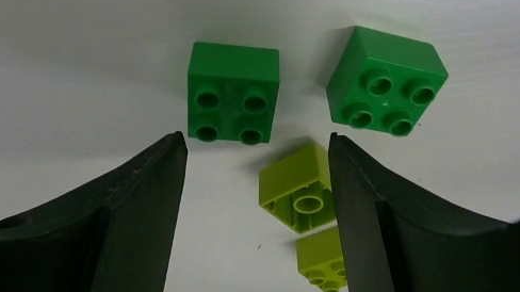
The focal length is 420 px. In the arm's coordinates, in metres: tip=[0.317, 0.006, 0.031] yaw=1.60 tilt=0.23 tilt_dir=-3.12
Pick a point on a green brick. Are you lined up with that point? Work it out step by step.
Green brick: at (236, 92)
Going straight down, the gripper lands at: (256, 132)
Gap right in the image ≈ -0.006 m
Gap up in the image ≈ 0.018 m
Image right, in the arm's axes = (cos(yaw), sin(yaw)) = (cos(1.60), sin(1.60)) = (-0.029, 1.000)
Image up, in the arm's axes = (-sin(yaw), cos(yaw)) = (-1.000, -0.029)
Move = gap right * image right + gap up * image up = -0.006 * (-0.029, 1.000) + 0.018 * (-1.000, -0.029) = (-0.018, -0.007) m
New position = tip + move = (0.317, 0.006) + (-0.018, -0.007) = (0.299, -0.001) m
Length of the move = sqrt((-0.018)^2 + (-0.007)^2) = 0.019 m
Lined up (within 0.02 m)? 0.019 < 0.02, so yes
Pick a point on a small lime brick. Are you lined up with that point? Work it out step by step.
Small lime brick: at (321, 262)
Going straight down, the gripper lands at: (256, 132)
Gap right in the image ≈ 0.032 m
Gap up in the image ≈ -0.106 m
Image right, in the arm's axes = (cos(yaw), sin(yaw)) = (cos(1.60), sin(1.60)) = (-0.029, 1.000)
Image up, in the arm's axes = (-sin(yaw), cos(yaw)) = (-1.000, -0.029)
Move = gap right * image right + gap up * image up = 0.032 * (-0.029, 1.000) + (-0.106) * (-1.000, -0.029) = (0.105, 0.035) m
New position = tip + move = (0.317, 0.006) + (0.105, 0.035) = (0.422, 0.041) m
Length of the move = sqrt(0.105^2 + 0.035^2) = 0.111 m
Lined up (within 0.02 m)? 0.111 >= 0.02, so no
